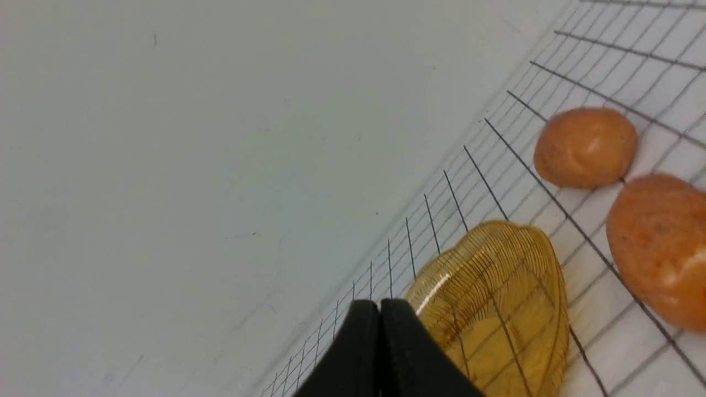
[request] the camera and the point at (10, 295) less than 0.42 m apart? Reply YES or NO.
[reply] NO
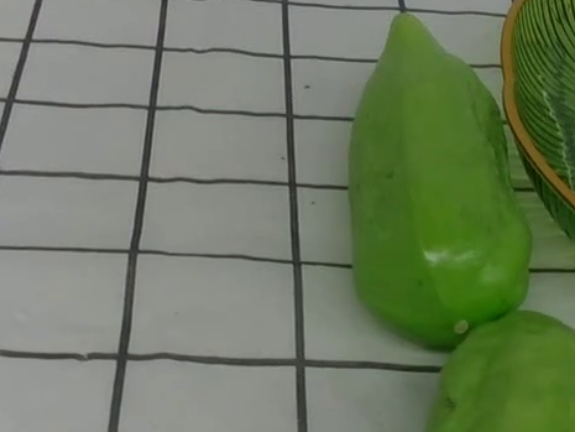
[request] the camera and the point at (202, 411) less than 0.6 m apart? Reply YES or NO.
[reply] YES
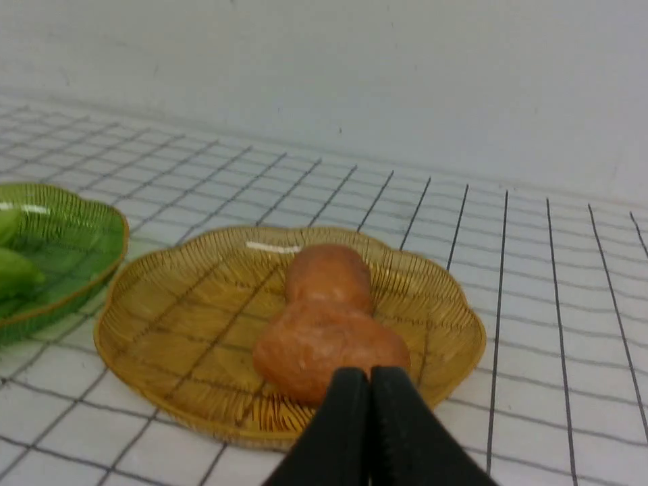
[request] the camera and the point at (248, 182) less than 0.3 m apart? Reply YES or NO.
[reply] NO
